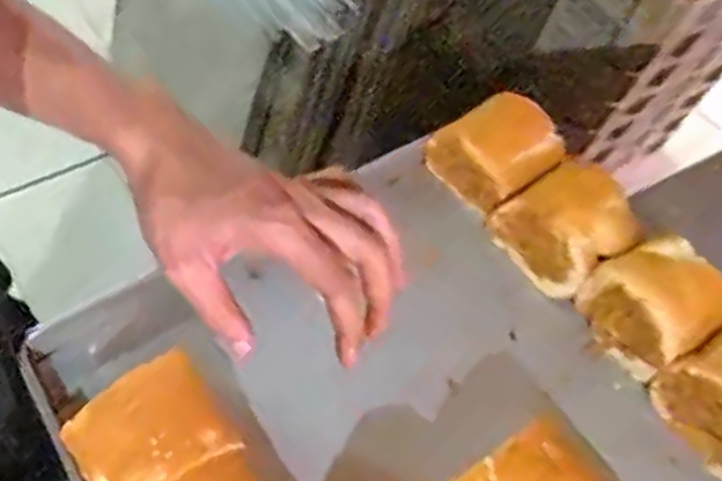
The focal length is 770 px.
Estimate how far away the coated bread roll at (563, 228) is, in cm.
59.4
